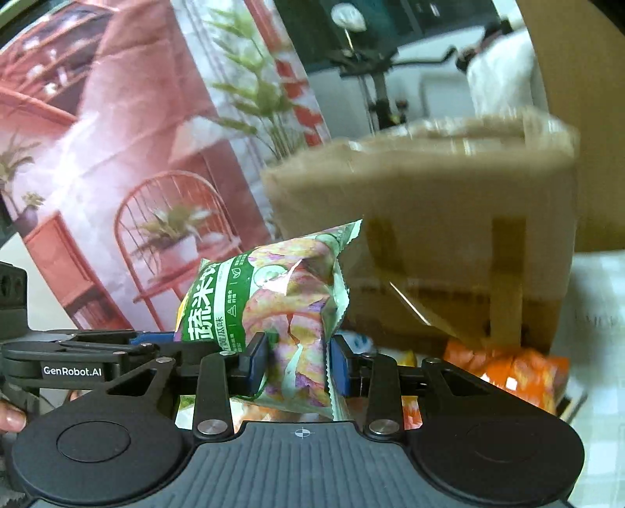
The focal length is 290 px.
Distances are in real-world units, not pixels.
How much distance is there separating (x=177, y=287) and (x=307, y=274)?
38.03 inches

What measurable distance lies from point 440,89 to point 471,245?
1.235 meters

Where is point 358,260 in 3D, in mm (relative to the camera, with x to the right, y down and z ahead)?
(53, -12, 271)

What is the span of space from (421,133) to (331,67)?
1307mm

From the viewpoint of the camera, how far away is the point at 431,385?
74 millimetres

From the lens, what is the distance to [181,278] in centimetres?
98.8

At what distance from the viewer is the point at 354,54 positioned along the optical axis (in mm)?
997

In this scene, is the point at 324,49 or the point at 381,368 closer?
the point at 381,368

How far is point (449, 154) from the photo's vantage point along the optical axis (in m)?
0.166

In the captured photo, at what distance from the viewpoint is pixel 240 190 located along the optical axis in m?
0.994

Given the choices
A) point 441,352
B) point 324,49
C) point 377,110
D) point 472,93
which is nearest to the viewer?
point 441,352

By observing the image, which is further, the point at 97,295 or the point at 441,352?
the point at 97,295

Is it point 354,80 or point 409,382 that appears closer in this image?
point 409,382

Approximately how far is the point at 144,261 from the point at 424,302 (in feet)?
3.052

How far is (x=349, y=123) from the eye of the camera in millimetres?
1422

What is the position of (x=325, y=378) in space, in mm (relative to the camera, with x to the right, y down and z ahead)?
(10, 45, 118)

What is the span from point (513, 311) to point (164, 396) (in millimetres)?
238

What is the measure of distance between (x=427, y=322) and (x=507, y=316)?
3.47 inches

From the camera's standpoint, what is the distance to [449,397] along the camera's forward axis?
0.211 feet

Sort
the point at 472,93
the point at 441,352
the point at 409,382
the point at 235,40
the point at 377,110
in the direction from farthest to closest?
the point at 377,110 > the point at 235,40 > the point at 472,93 > the point at 441,352 > the point at 409,382

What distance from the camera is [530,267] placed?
0.564 ft

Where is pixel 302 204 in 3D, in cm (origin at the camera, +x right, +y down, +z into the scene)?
(-0.1, -6.4, 26.9)

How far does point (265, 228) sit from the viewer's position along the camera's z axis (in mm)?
1085
